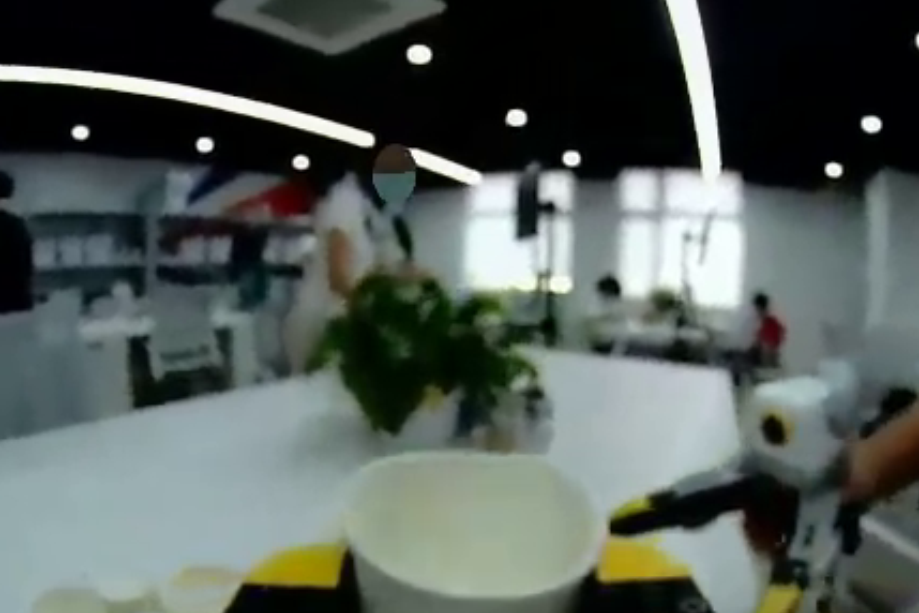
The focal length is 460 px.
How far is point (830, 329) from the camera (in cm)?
314.7
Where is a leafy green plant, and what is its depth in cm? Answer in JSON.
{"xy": [408, 346], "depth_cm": 68.3}
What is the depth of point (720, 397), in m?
1.20
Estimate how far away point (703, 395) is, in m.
1.23
